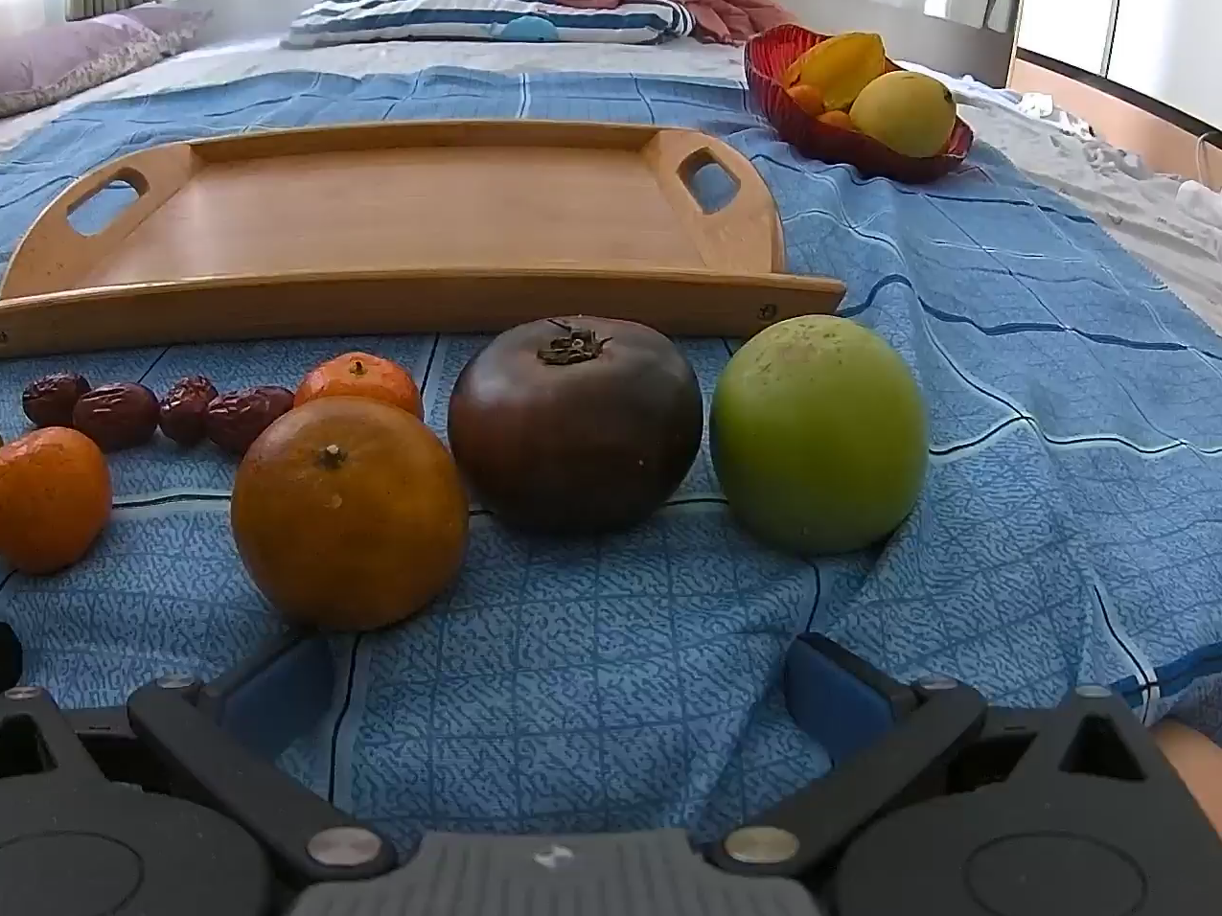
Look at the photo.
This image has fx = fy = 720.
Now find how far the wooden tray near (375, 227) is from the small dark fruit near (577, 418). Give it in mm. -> 219 millimeters.
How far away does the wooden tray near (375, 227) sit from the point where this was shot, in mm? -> 330 millimeters.
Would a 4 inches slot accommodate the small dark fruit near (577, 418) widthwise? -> Yes.
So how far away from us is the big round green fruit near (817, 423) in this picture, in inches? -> 6.2 inches.
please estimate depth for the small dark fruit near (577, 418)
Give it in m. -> 0.163 meters.
